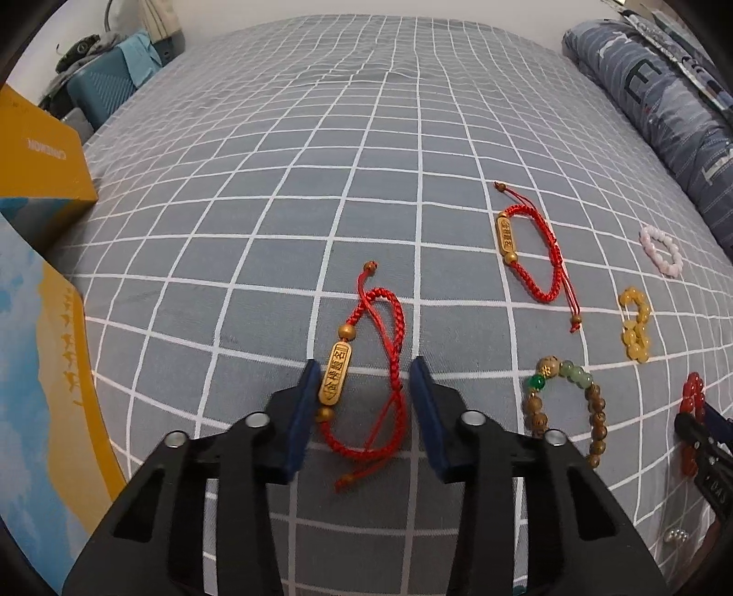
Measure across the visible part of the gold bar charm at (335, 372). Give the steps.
True span ≈ 2.9 cm
Endpoints: (326, 405), (344, 341)
Apparent span = sqrt((344 - 326)^2 + (405 - 341)^2) = 66 px
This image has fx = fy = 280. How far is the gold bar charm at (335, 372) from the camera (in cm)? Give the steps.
Distance = focal length * true span / apparent span = 280 * 2.9 / 66 = 12.3 cm
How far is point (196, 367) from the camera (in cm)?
12.1
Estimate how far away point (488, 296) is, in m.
0.14
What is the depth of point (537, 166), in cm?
21.0
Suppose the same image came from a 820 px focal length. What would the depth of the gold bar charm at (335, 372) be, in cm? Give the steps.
Distance = focal length * true span / apparent span = 820 * 2.9 / 66 = 36.0 cm
